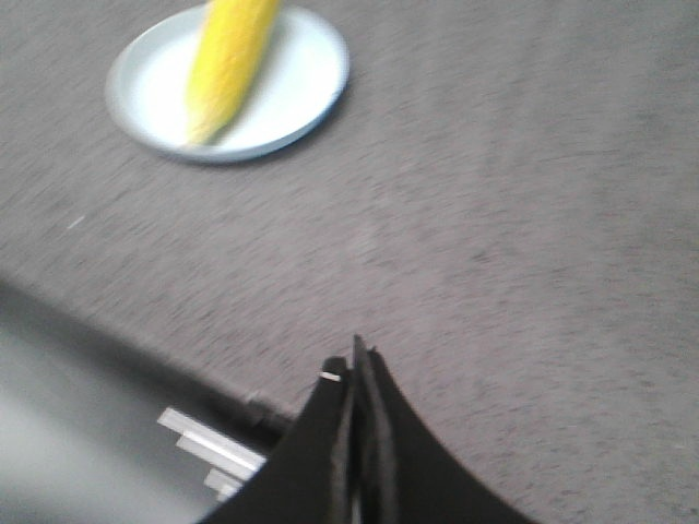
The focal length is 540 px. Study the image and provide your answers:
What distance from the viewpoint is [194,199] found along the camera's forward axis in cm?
39.0

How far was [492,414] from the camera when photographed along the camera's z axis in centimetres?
30.2

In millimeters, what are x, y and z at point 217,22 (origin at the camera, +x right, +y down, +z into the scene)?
(-100, -178, 424)

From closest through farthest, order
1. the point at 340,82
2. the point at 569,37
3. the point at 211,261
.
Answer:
1. the point at 211,261
2. the point at 340,82
3. the point at 569,37

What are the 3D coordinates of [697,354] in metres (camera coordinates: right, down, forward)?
(0.210, 0.063, 0.324)

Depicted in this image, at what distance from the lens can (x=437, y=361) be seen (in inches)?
12.57

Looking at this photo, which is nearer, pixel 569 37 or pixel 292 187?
pixel 292 187

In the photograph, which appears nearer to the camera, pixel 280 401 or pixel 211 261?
pixel 280 401

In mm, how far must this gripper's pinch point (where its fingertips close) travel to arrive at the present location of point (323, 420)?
32

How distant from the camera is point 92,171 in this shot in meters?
0.40

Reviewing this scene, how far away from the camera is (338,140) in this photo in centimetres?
42.7

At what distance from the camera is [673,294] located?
1.143 ft

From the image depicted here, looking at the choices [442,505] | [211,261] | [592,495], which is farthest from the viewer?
[211,261]

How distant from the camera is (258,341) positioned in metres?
0.33

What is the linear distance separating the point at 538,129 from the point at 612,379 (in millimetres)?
212

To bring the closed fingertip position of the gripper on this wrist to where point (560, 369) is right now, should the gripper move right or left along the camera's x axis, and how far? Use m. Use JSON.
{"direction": "right", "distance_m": 0.123}

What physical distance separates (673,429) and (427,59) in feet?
1.14

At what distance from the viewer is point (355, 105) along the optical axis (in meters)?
0.45

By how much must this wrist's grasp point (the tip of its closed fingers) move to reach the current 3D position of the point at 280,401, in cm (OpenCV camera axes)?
(-4.0, 5.4, 18.8)

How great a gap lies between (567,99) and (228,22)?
286mm

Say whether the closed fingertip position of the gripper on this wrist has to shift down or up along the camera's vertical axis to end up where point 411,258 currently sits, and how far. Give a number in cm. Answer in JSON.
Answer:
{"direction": "up", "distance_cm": 2.6}

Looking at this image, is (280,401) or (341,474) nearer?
(341,474)

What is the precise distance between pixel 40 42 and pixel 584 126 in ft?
1.58

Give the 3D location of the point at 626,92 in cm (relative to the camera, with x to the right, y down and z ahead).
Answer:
(24.0, -13.5, 46.5)

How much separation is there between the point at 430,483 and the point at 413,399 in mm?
246

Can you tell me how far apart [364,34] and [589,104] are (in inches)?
8.32

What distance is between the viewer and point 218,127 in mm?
420
